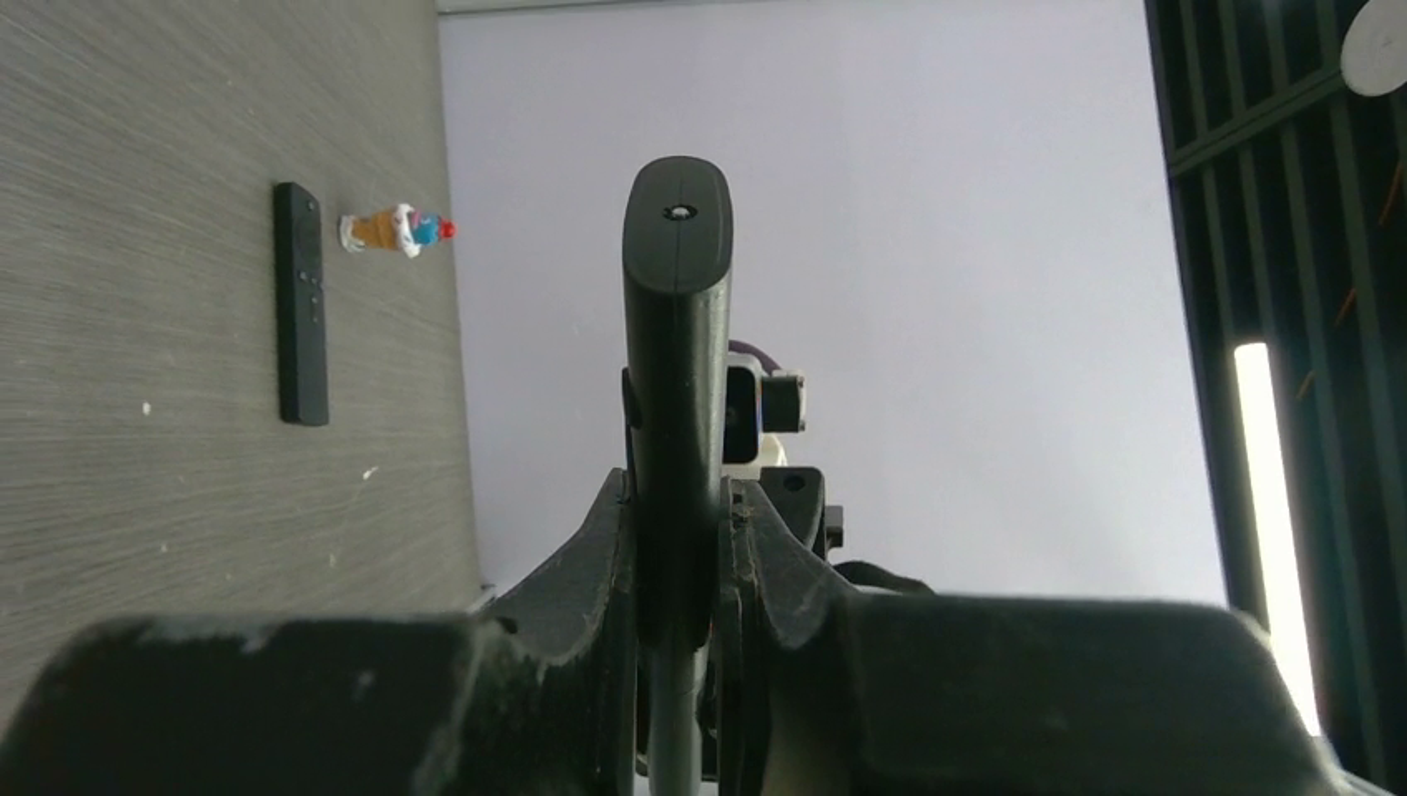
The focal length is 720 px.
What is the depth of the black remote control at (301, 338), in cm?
45.2
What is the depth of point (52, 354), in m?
0.266
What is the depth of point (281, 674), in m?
0.032
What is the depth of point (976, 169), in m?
0.917
